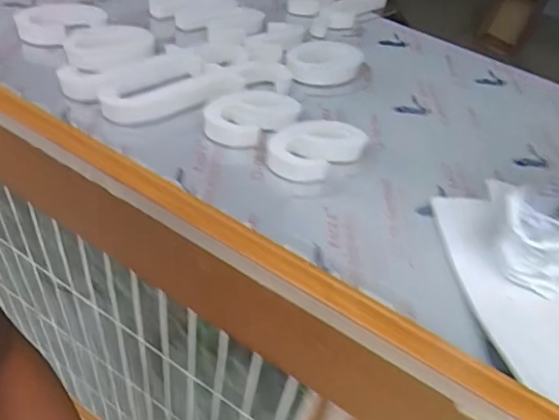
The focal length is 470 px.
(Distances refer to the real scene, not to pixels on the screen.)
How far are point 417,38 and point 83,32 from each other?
2.017 ft

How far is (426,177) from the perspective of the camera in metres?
0.651

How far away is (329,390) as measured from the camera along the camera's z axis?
0.470 m

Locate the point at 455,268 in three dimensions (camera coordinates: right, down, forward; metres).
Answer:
(0.208, 0.068, 0.552)

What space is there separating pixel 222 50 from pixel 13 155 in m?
0.369

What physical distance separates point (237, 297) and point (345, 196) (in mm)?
215

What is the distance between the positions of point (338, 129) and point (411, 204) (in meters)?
0.138

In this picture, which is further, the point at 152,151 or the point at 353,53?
the point at 353,53

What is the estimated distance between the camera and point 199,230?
16.58 inches

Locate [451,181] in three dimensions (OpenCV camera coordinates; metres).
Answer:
(0.239, -0.039, 0.650)

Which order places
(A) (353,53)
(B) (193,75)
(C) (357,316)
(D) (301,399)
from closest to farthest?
(C) (357,316)
(D) (301,399)
(B) (193,75)
(A) (353,53)

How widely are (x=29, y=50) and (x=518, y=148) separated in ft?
2.534

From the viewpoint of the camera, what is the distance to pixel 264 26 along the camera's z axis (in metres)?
0.834

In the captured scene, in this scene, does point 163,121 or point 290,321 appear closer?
point 290,321

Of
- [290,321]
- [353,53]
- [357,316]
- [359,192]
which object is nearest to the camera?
[357,316]

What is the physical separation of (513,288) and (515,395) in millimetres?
190

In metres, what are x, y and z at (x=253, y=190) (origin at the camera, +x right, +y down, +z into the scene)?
(-0.033, -0.025, 0.592)

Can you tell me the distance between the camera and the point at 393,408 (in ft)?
1.383

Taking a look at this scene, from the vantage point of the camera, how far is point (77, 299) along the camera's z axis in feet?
2.452

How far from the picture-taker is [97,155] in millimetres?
471

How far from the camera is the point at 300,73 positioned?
0.743m

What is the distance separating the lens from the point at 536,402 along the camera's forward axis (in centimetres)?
34.7

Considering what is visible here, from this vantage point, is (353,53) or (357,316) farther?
(353,53)
